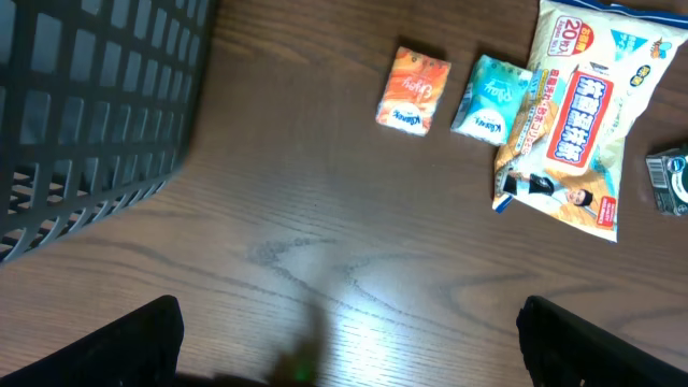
**Question:** How much reach is still needed along the approach axis to get level with the teal packet, in millimeters?
**Answer:** Along the tool axis, the teal packet sits beyond the tool tip by 269 mm.

**Question:** How much reach is still needed along the approach axis to get level with the small box located at column 668, row 162, in millimeters?
**Answer:** Along the tool axis, the small box located at column 668, row 162 sits beyond the tool tip by 249 mm.

**Question:** need to line the fingers up with the small box located at column 668, row 162, which way, left or right?
**Answer:** In this image, the small box located at column 668, row 162 sits on the gripper's right.

**Question:** What direction, left or right, puts the gripper in line with the teal packet?
**Answer:** Compared with the jaws, the teal packet is off to the right.

**Question:** Quick one: in the hand's frame, is the teal packet up or down from the tool line, and how far, in millimeters?
**Answer:** Looking through the wrist camera, the vertical separation between the gripper's forward line and the teal packet is 24 mm up.

